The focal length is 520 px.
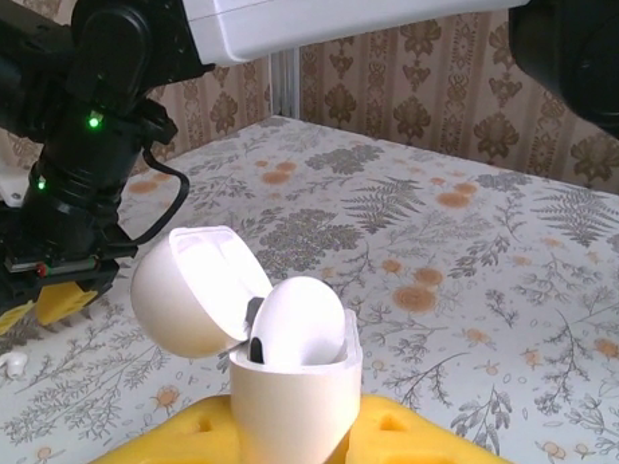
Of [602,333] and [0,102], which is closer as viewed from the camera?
[0,102]

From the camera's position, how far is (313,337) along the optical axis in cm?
8.3

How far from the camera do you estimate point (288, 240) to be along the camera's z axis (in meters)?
0.588

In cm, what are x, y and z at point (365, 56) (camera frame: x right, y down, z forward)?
(9.4, -29.3, 88.3)

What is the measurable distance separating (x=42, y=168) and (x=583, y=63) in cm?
31.1

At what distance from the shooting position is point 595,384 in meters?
0.408

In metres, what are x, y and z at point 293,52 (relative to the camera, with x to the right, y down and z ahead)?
(-0.030, -0.326, 0.952)

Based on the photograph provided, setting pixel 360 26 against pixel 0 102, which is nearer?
pixel 360 26

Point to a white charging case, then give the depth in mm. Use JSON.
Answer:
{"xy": [293, 417], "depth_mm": 75}

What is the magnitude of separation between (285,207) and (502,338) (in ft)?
1.007

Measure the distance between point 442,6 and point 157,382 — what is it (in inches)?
12.96

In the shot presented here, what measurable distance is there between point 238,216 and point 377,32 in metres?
0.422

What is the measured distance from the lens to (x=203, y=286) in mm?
79

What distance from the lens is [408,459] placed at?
0.233ft

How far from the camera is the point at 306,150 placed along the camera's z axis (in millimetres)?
813

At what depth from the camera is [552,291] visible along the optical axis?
1.668 feet

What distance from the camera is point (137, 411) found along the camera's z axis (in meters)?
0.382

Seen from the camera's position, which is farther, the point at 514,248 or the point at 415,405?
the point at 514,248
